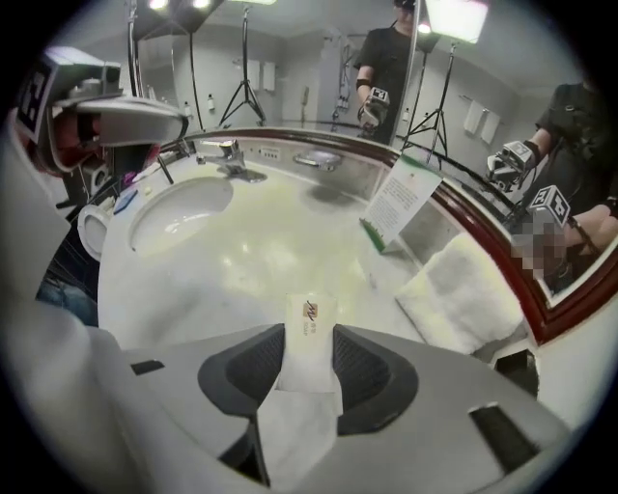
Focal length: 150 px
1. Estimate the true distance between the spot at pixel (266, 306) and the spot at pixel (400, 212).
That's roughly 23.4 cm.
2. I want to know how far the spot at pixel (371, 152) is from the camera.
Roughly 26.5 cm from the viewpoint.
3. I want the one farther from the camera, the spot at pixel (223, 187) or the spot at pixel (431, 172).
The farther one is the spot at pixel (223, 187).
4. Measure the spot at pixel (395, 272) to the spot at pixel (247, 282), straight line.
About 22.3 cm apart.
